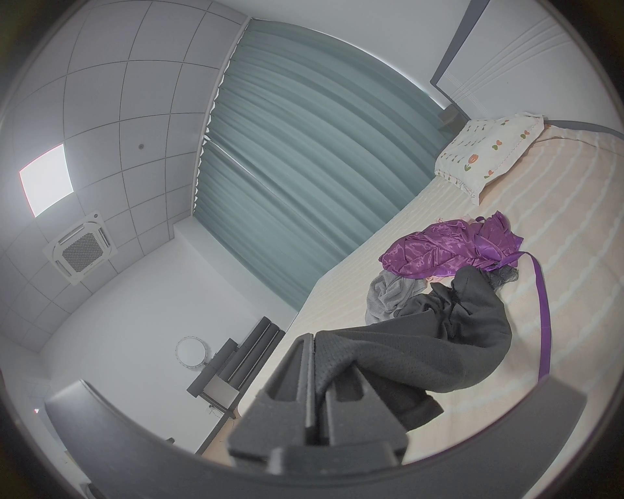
Is the point at 199,359 nearer than 4 metres to the camera or not? (yes/no)
Answer:
Yes
Is the point at 398,214 nearer than 0.52 metres to the camera or not? (yes/no)
Answer:
No
Is the point at 214,379 nearer than 0.9 metres to the camera or not? (yes/no)
Answer:
No
Is the point at 205,376 nearer than 4 metres to the camera or not? (yes/no)
Answer:
Yes
